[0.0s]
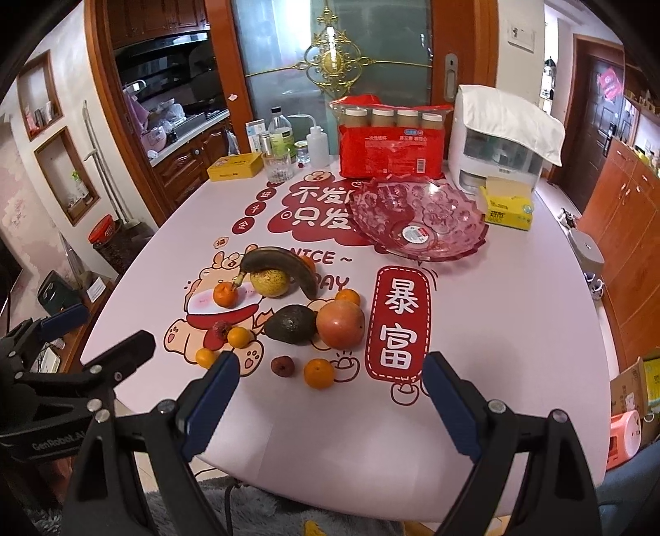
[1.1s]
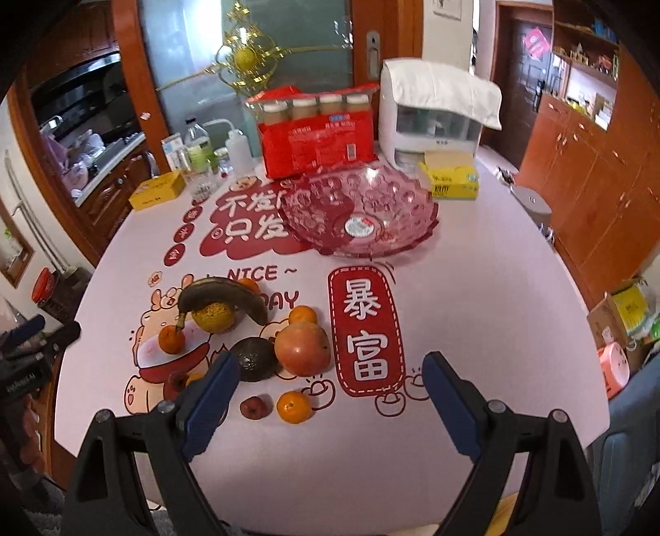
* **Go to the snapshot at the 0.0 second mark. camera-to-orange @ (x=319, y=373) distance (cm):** 29.9
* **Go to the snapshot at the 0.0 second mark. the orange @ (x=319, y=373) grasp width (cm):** 3.9
